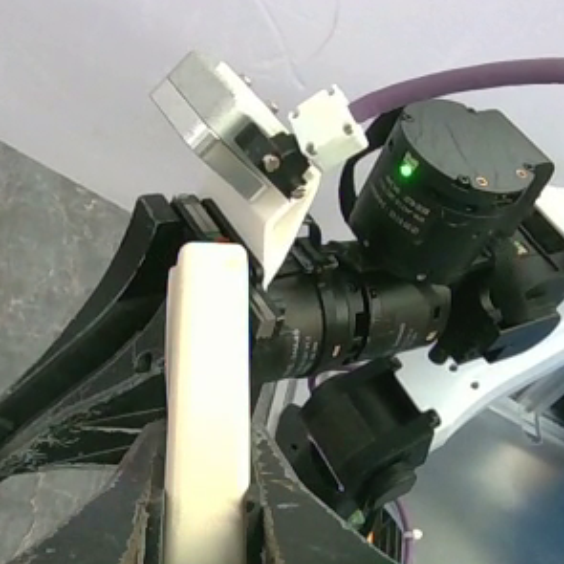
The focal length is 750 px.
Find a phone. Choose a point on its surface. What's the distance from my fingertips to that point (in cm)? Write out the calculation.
Where the fingertips would meet: at (209, 440), depth ≈ 14.9 cm
Phone: at (211, 345), depth ≈ 11.4 cm
Ahead = object depth − fingertip depth = 11.4 − 14.9 = -3.5 cm
Right of the fingertips ≈ 0.1 cm
Down from the fingertips ≈ -1.9 cm
Total distance = √(ahead² + right² + down²) = √((-3.5)² + 0.1² + (-1.9)²) = 4.0 cm
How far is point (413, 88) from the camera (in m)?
0.29
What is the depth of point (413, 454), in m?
0.50
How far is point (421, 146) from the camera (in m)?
0.27
